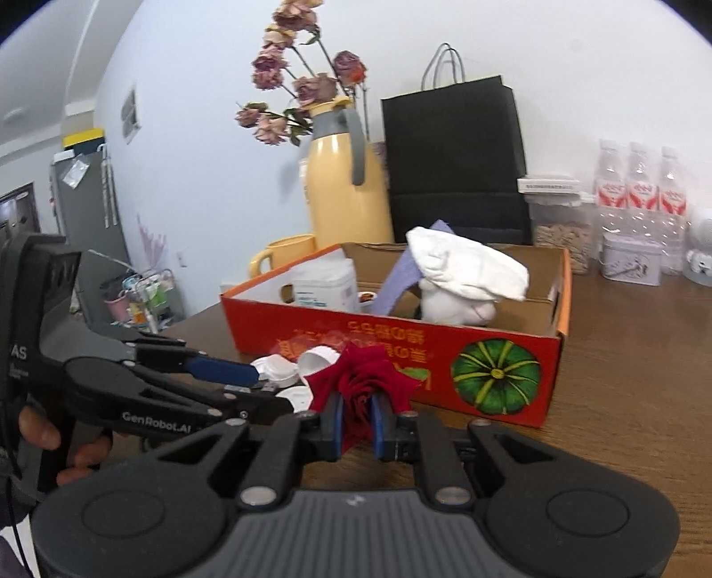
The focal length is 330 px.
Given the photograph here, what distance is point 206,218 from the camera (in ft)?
4.13

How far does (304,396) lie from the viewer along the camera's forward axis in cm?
26.2

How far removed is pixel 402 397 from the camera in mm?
128

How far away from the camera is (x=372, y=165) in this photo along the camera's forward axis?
50.5cm

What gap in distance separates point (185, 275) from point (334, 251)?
56.34 inches

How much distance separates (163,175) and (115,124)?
1.07m

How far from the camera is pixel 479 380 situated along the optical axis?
0.656ft

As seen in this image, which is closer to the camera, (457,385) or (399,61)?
(457,385)

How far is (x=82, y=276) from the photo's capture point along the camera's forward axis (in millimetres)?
1934

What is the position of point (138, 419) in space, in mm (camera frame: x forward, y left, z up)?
(123, 101, -45)

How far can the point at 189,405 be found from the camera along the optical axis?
0.464ft

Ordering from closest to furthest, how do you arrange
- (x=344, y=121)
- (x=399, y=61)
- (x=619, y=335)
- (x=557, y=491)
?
(x=557, y=491) < (x=619, y=335) < (x=344, y=121) < (x=399, y=61)

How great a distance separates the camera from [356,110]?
1.411 ft

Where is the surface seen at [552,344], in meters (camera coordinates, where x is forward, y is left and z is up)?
(0.162, -0.109, -0.013)

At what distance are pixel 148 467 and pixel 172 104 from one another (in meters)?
1.69

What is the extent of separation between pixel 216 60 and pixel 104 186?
188.5 centimetres

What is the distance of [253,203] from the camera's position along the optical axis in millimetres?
1040

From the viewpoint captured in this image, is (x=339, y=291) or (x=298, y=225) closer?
(x=339, y=291)

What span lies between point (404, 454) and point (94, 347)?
0.18 m

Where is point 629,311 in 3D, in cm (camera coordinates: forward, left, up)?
(30.4, -33.4, 1.3)

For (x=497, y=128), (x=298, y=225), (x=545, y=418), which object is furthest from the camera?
(x=298, y=225)

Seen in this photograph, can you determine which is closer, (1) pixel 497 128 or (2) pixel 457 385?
(2) pixel 457 385

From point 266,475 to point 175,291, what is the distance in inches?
77.96
